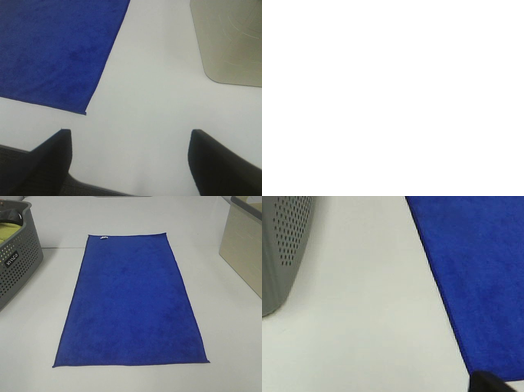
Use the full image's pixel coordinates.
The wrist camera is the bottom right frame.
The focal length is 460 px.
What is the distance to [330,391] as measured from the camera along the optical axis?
30.8 centimetres

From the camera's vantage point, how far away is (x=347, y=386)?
0.311 m

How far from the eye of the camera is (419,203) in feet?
1.547

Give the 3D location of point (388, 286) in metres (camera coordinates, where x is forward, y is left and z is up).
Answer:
(0.383, 0.004, 0.006)

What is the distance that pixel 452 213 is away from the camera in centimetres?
46.3

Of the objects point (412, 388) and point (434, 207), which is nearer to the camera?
point (412, 388)

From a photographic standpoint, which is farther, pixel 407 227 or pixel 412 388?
pixel 407 227

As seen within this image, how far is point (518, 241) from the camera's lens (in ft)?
1.427

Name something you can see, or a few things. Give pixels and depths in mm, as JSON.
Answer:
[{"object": "flat towel", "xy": [496, 233], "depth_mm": 442}]

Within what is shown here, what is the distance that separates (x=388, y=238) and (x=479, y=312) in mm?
116

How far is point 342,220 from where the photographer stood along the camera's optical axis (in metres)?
0.449

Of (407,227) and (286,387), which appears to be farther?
(407,227)

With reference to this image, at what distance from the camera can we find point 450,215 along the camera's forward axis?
46.1cm

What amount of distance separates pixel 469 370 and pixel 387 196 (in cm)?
22.5

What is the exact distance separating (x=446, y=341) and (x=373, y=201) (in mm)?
194

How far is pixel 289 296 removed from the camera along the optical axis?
0.372 meters

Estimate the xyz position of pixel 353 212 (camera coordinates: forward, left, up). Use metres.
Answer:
(0.459, 0.039, 0.080)

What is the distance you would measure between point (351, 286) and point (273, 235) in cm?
8.9
